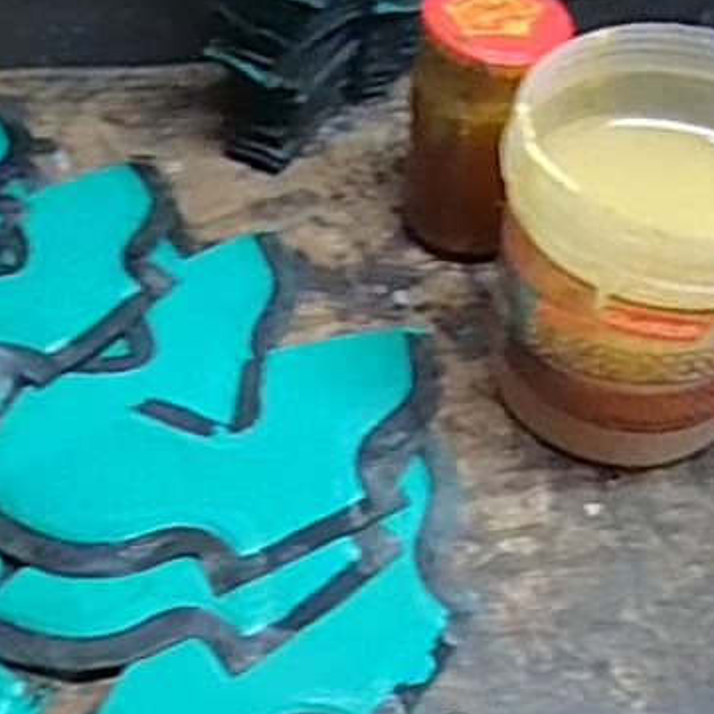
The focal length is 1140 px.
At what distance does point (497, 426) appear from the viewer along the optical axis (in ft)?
1.53

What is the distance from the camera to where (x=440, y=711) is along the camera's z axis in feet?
1.26

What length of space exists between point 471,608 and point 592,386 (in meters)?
0.09

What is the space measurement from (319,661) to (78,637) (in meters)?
0.08

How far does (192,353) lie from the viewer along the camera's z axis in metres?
0.48

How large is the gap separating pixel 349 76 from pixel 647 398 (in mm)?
250

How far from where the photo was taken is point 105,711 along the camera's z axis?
37.8 cm

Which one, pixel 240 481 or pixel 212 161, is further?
pixel 212 161

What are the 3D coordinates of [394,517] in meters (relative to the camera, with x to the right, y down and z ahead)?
(0.014, 0.061, 0.429)

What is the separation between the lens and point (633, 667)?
0.40 m

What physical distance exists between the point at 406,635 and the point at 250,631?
0.181ft

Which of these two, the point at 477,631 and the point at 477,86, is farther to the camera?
the point at 477,86

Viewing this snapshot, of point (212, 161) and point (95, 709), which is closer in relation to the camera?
point (95, 709)

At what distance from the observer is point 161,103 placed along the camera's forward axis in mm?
600

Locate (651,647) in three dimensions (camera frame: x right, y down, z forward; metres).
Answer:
(0.106, 0.105, 0.404)

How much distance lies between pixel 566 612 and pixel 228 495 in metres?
0.13

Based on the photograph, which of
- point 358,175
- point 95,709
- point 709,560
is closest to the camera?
point 95,709

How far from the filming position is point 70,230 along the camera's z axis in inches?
20.62

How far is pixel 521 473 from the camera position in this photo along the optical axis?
45.4cm

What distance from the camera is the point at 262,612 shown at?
39.9 cm

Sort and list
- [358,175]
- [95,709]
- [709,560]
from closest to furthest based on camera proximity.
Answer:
[95,709], [709,560], [358,175]

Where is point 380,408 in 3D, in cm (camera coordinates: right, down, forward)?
(1.0, 2.1, 46.2)

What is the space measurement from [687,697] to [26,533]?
0.24 meters
